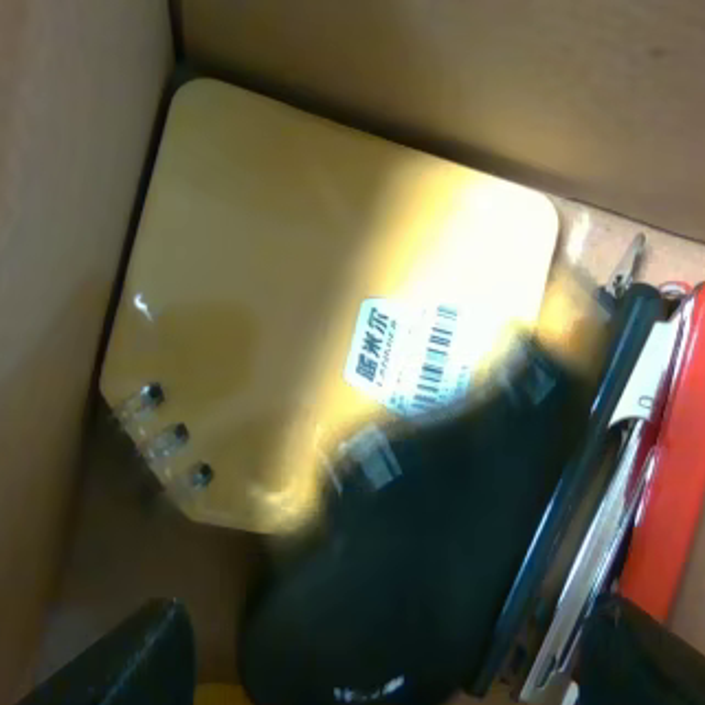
**Question:** How far does the TCP still need to travel forward to reach the level of the white barcode label at pixel (411,356) (m)? Just the number.
**Answer:** 0.058

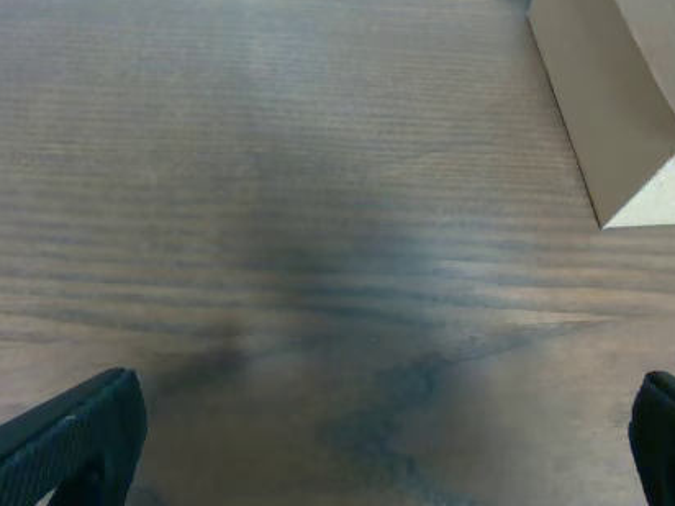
**Question:** How far does the TCP still need to travel forward to reach the level of the container at pixel (643,64) (m)? Just the number.
**Answer:** 0.122

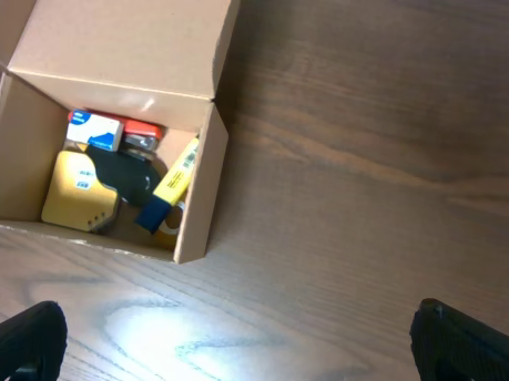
**Question:** How far does the TCP still need to travel forward to reach the level of the container at pixel (13,140) (m)? Just the number.
**Answer:** 0.256

